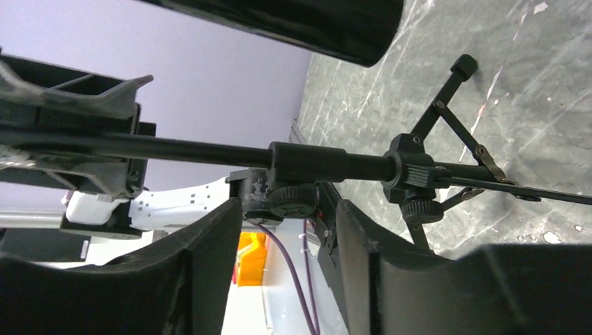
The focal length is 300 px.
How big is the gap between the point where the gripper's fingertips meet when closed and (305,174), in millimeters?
16

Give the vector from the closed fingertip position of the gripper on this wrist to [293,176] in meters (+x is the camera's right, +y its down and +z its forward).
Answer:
(0.002, -0.014, 0.000)

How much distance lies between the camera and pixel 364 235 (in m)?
0.094

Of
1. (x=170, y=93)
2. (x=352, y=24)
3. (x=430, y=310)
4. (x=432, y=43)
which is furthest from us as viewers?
(x=170, y=93)

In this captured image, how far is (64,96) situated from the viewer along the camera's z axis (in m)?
0.120

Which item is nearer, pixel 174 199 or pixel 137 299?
pixel 137 299

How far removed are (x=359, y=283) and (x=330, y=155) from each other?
0.083 metres

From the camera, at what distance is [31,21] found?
1.801 feet

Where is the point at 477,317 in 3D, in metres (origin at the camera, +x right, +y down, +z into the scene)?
(0.020, 0.017, 0.034)

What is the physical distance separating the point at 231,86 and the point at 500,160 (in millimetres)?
586

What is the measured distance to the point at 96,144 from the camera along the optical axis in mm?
131

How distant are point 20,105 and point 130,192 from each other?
214 millimetres

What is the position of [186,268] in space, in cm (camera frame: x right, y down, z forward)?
(-2.8, 2.5, 7.3)

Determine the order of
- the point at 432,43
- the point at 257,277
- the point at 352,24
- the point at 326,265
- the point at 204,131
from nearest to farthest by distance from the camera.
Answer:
the point at 352,24, the point at 432,43, the point at 326,265, the point at 204,131, the point at 257,277

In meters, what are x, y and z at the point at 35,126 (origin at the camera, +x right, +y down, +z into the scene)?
(-0.112, -0.017, 0.126)

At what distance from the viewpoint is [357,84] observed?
43.3 cm

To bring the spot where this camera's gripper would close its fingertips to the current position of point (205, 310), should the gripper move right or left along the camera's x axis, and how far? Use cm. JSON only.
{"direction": "left", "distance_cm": 2.2}

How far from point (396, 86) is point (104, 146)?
293 mm

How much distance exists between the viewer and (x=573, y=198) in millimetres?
150

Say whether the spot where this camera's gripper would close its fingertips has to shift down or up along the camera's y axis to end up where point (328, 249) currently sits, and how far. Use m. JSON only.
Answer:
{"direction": "down", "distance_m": 0.108}

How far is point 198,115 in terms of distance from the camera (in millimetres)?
692

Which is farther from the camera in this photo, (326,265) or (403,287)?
(326,265)

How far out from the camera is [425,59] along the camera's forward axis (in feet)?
0.960

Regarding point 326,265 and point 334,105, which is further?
point 334,105

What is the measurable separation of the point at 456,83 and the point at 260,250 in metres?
0.835

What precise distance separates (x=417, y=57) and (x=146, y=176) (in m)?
0.656

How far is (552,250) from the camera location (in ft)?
0.115
